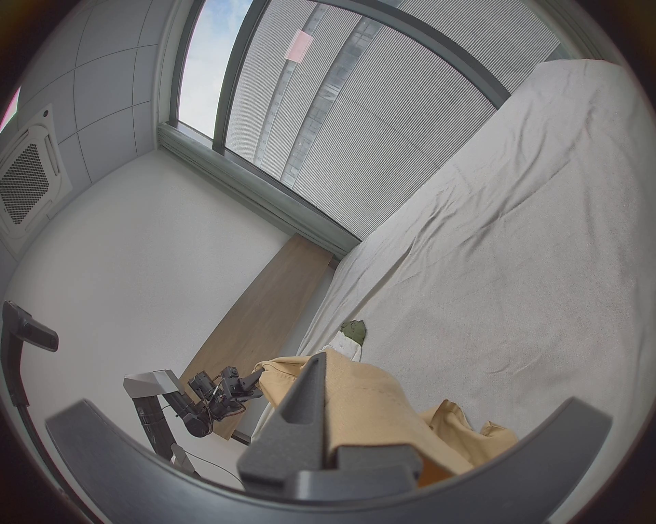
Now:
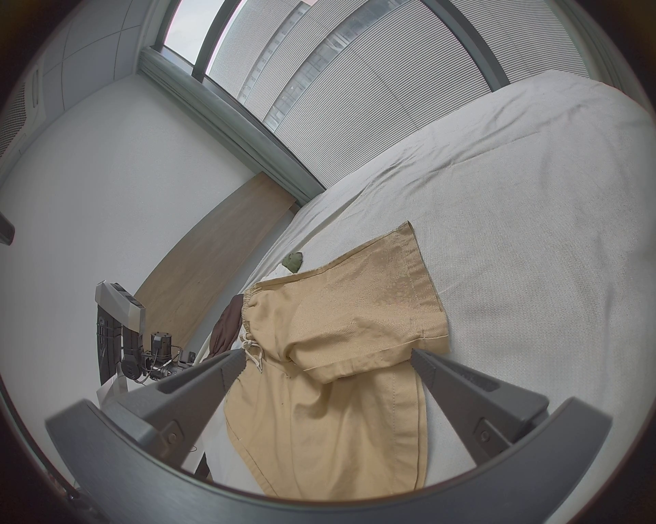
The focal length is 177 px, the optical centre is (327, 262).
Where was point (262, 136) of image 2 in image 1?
[291, 200]
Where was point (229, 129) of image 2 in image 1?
[258, 197]
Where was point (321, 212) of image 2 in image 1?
[367, 269]
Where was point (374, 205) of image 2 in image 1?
[431, 267]
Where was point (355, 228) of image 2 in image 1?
[419, 295]
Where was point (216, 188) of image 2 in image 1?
[256, 256]
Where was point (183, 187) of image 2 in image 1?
[224, 258]
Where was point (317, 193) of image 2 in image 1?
[353, 246]
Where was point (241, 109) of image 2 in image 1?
[265, 177]
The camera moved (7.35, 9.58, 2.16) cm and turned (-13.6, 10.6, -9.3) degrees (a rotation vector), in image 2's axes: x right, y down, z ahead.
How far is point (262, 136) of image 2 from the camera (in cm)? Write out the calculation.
Same point in image 1: (291, 200)
Lens distortion: too large to triangulate
Depth by eye ≈ 108.9 cm
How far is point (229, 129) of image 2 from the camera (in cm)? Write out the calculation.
Same point in image 1: (258, 197)
Lens distortion: too large to triangulate
Depth by eye ≈ 104.8 cm
